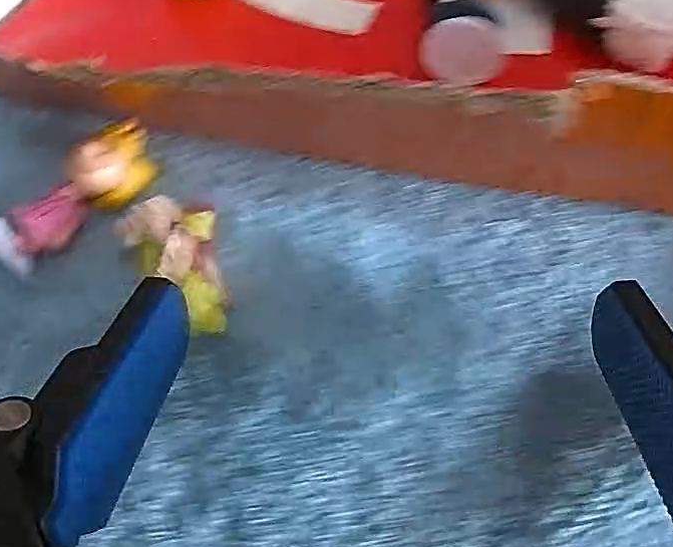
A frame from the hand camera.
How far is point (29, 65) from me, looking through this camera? Roughly 12.9 cm from the viewpoint.
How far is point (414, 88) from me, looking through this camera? Roughly 9.7 cm from the viewpoint.
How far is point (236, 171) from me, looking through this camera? Roughly 16.0 cm from the viewpoint.
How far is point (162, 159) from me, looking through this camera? Roughly 16.4 cm from the viewpoint.
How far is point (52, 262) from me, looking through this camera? Roughly 15.1 cm from the viewpoint.
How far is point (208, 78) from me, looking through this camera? Roughly 11.1 cm from the viewpoint.
